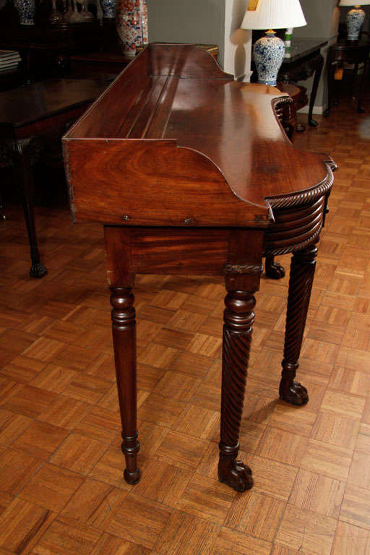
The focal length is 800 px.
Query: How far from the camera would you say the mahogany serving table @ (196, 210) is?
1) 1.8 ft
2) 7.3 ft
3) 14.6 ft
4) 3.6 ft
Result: 2) 7.3 ft
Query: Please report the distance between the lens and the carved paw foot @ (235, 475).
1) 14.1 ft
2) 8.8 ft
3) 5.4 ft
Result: 2) 8.8 ft
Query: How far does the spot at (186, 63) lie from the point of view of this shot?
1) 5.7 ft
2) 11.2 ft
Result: 2) 11.2 ft
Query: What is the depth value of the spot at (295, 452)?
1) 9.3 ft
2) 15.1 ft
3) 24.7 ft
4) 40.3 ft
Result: 1) 9.3 ft
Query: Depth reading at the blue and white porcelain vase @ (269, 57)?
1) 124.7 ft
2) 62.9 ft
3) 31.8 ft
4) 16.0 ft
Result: 4) 16.0 ft
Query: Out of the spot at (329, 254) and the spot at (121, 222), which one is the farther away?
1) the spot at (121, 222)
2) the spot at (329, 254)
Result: 2) the spot at (329, 254)
